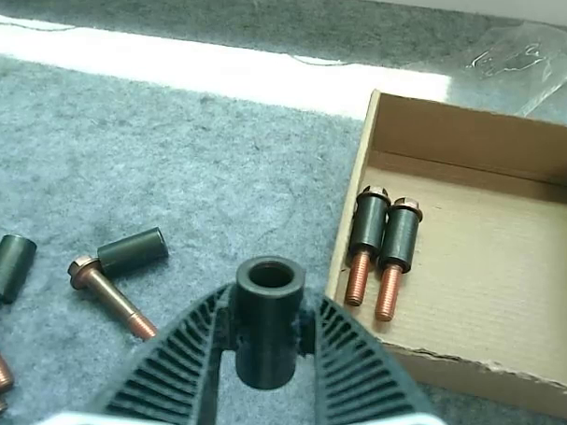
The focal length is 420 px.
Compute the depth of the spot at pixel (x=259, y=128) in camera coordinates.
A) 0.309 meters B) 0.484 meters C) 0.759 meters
A
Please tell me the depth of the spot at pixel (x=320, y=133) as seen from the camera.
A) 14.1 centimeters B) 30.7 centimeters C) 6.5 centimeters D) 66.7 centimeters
B
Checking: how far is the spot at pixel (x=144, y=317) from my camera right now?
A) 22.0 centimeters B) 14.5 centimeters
A
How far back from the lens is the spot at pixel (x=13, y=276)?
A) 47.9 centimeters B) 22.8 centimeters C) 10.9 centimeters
B
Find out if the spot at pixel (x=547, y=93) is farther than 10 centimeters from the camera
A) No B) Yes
B
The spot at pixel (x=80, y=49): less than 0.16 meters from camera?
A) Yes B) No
B
